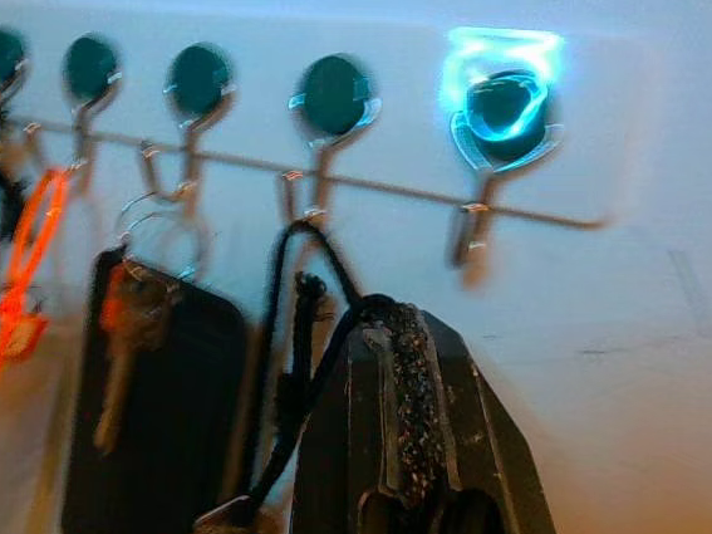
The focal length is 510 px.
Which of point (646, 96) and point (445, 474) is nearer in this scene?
point (445, 474)

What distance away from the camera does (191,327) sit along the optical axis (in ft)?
0.44

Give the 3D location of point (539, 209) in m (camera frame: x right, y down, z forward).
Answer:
(0.040, -0.013, 0.112)

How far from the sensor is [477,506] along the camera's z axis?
6.7 cm

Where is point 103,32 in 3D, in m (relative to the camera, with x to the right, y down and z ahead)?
(-0.077, -0.072, 0.153)

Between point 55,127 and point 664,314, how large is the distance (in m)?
0.18

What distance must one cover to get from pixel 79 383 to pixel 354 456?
0.12 m

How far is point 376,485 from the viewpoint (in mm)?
66

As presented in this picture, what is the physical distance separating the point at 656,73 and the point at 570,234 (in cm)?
3.6

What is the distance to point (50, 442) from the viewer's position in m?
0.17

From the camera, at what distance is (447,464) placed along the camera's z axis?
0.07m

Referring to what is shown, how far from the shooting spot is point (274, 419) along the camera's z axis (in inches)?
5.27

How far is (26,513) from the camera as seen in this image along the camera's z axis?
0.561ft

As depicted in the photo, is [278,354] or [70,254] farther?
[70,254]

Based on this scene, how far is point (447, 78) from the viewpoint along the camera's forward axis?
11.7 cm

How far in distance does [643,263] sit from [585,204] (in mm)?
17

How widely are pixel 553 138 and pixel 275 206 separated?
0.07 meters

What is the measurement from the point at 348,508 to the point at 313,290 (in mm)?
70

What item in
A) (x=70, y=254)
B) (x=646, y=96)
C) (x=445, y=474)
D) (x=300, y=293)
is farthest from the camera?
(x=70, y=254)

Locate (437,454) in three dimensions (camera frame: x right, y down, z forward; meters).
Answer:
(0.011, 0.026, 0.070)

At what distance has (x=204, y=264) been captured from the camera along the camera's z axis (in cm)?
14.2

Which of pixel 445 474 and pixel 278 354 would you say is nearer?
pixel 445 474

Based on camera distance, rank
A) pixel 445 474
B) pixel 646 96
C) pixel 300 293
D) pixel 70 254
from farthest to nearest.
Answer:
1. pixel 70 254
2. pixel 300 293
3. pixel 646 96
4. pixel 445 474
